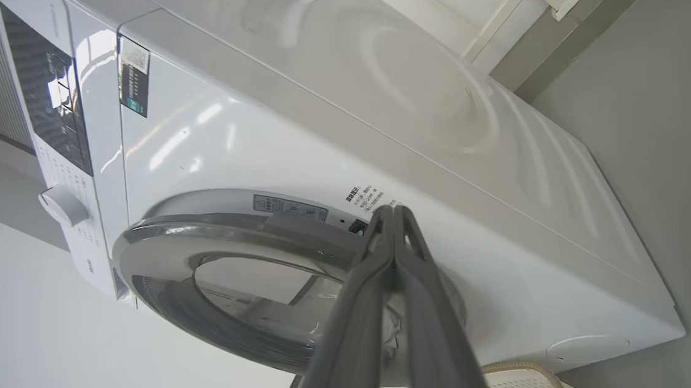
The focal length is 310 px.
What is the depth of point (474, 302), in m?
0.348
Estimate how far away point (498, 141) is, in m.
0.371
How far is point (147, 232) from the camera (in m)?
0.283
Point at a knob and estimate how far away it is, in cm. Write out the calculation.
Pixel: (62, 205)
Edges: (46, 189), (80, 223)
Span in the image = √((80 - 46)² + (223 - 189)²) = 48 px
Physical span ≈ 5.1 cm
Distance from the camera = focal length × physical span / span in the image = 310 × 5.1 / 48 = 32.9 cm
